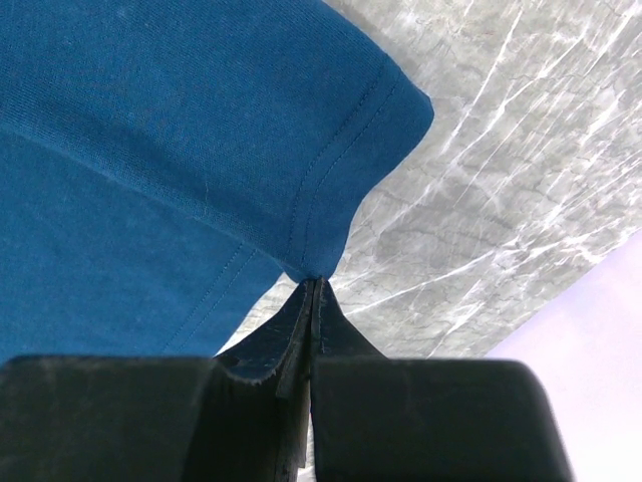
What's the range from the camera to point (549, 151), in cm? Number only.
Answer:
19
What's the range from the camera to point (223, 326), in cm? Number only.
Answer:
19
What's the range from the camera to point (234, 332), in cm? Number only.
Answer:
20
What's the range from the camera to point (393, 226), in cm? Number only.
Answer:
19
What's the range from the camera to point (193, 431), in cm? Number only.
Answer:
3
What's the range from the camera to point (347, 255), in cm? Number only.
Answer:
19
